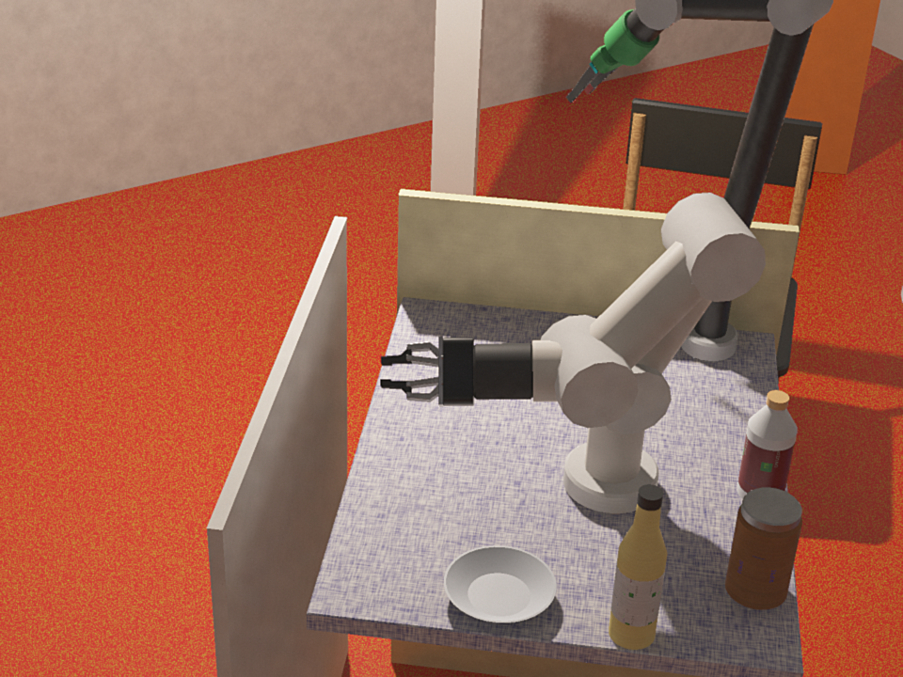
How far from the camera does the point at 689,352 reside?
2.482 meters

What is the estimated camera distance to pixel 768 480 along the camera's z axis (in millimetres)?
2141

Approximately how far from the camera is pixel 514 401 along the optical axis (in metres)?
2.362

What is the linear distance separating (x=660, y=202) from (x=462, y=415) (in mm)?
2626

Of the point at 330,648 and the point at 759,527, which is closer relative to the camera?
the point at 759,527

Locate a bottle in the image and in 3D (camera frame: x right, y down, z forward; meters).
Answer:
[640,574], at (0.230, 0.289, 1.850)

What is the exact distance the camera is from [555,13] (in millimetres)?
5325

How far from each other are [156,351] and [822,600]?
182.2cm

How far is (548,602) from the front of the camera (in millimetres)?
1950

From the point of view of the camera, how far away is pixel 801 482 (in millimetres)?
3633

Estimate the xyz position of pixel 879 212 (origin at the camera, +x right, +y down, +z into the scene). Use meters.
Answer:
(1.359, -0.398, 4.805)

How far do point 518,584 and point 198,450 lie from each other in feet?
5.881

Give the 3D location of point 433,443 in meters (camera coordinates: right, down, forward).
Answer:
(-0.027, 0.157, 2.265)

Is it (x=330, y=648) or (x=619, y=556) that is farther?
(x=330, y=648)

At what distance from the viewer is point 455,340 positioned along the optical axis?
6.484ft

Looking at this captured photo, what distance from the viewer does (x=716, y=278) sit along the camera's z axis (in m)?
1.966

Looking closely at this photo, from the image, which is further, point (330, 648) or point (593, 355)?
point (330, 648)

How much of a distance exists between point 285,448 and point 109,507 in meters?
1.367
